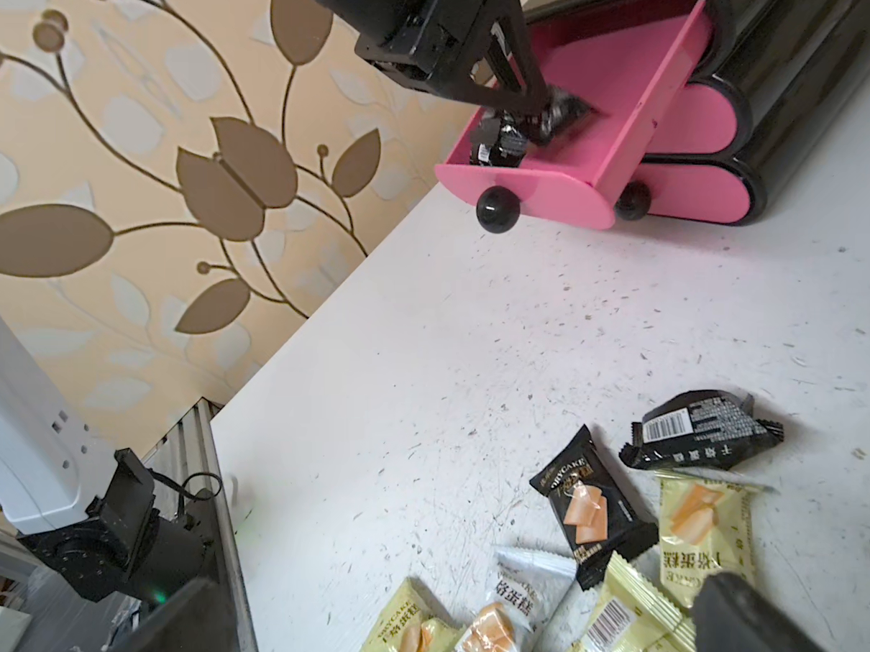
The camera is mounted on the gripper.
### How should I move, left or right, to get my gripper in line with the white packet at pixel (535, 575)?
right

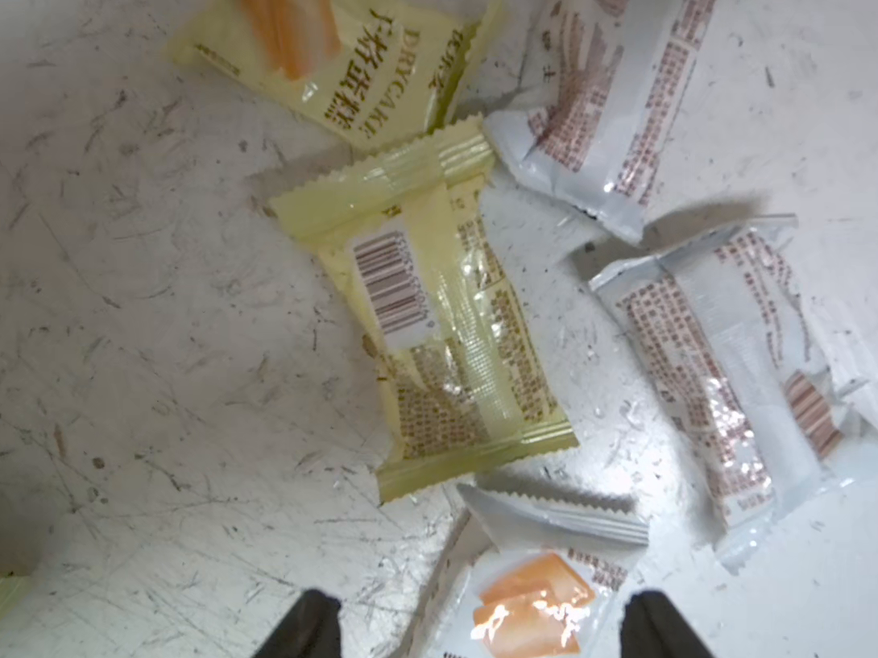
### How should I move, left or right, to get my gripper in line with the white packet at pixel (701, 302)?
right

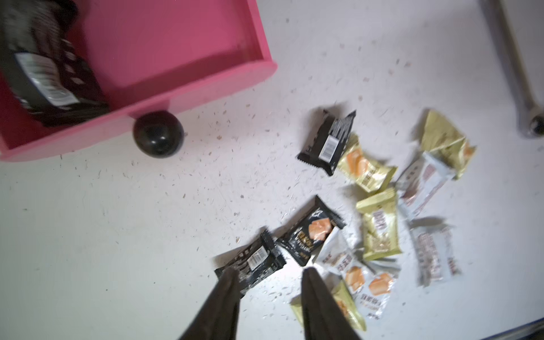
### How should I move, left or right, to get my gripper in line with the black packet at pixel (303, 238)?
right

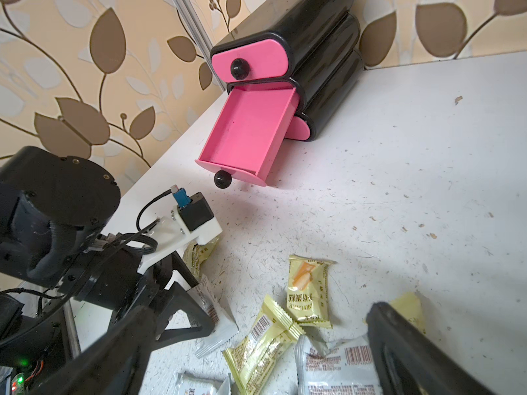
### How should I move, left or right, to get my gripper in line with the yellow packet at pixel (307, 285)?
right

